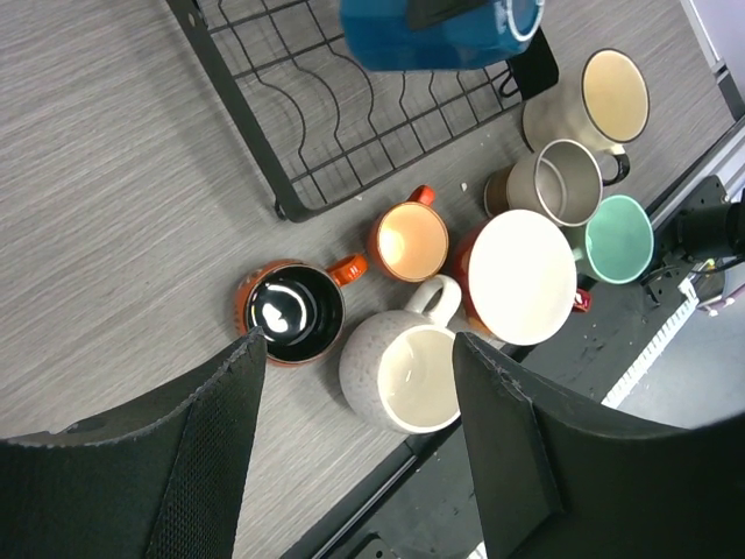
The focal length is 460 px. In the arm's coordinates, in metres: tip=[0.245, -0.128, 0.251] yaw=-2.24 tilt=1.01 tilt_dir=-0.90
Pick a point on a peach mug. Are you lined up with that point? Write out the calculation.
Peach mug: at (410, 241)
Where the gripper would land, going straight down: (262, 329)
Offset right in the image ≈ 0.109 m
Offset up in the image ≈ 0.071 m
Image right, in the arm's axes = (cos(yaw), sin(yaw)) = (cos(-2.24), sin(-2.24)) = (-0.620, -0.784)
Image up, in the arm's axes = (-sin(yaw), cos(yaw)) = (0.784, -0.620)
Move = offset right · image right + offset up · image up = 0.109 · (-0.620, -0.784) + 0.071 · (0.784, -0.620) = (-0.012, -0.129) m
Target = tip + move = (0.245, -0.128) + (-0.012, -0.129) = (0.233, -0.257) m
Distance to move = √((-0.012)² + (-0.129)²) = 0.130 m
Lined up (within 0.02 m)? 0.130 ≥ 0.02, so no
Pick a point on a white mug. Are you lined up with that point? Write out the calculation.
White mug: at (405, 375)
Where the gripper would land, going straight down: (262, 329)
Offset right in the image ≈ 0.125 m
Offset up in the image ≈ -0.041 m
Image right, in the arm's axes = (cos(yaw), sin(yaw)) = (cos(-2.24), sin(-2.24)) = (-0.620, -0.784)
Image up, in the arm's axes = (-sin(yaw), cos(yaw)) = (0.784, -0.620)
Move = offset right · image right + offset up · image up = 0.125 · (-0.620, -0.784) + (-0.041) · (0.784, -0.620) = (-0.110, -0.073) m
Target = tip + move = (0.245, -0.128) + (-0.110, -0.073) = (0.135, -0.201) m
Distance to move = √((-0.110)² + (-0.073)²) = 0.132 m
Lined up (within 0.02 m)? 0.132 ≥ 0.02, so no
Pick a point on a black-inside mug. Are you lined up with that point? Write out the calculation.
Black-inside mug: at (291, 312)
Where the gripper would land, going straight down: (262, 329)
Offset right in the image ≈ 0.021 m
Offset up in the image ≈ 0.013 m
Image right, in the arm's axes = (cos(yaw), sin(yaw)) = (cos(-2.24), sin(-2.24)) = (-0.620, -0.784)
Image up, in the arm's axes = (-sin(yaw), cos(yaw)) = (0.784, -0.620)
Move = offset right · image right + offset up · image up = 0.021 · (-0.620, -0.784) + 0.013 · (0.784, -0.620) = (-0.003, -0.025) m
Target = tip + move = (0.245, -0.128) + (-0.003, -0.025) = (0.242, -0.153) m
Distance to move = √((-0.003)² + (-0.025)²) = 0.025 m
Lined up (within 0.02 m)? 0.025 ≥ 0.02, so no
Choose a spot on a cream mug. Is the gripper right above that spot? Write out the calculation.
Cream mug: at (611, 96)
Where the gripper would land, going straight down: (262, 329)
Offset right in the image ≈ 0.328 m
Offset up in the image ≈ 0.232 m
Image right, in the arm's axes = (cos(yaw), sin(yaw)) = (cos(-2.24), sin(-2.24)) = (-0.620, -0.784)
Image up, in the arm's axes = (-sin(yaw), cos(yaw)) = (0.784, -0.620)
Move = offset right · image right + offset up · image up = 0.328 · (-0.620, -0.784) + 0.232 · (0.784, -0.620) = (-0.021, -0.401) m
Target = tip + move = (0.245, -0.128) + (-0.021, -0.401) = (0.224, -0.529) m
Distance to move = √((-0.021)² + (-0.401)²) = 0.402 m
Lined up (within 0.02 m)? 0.402 ≥ 0.02, so no
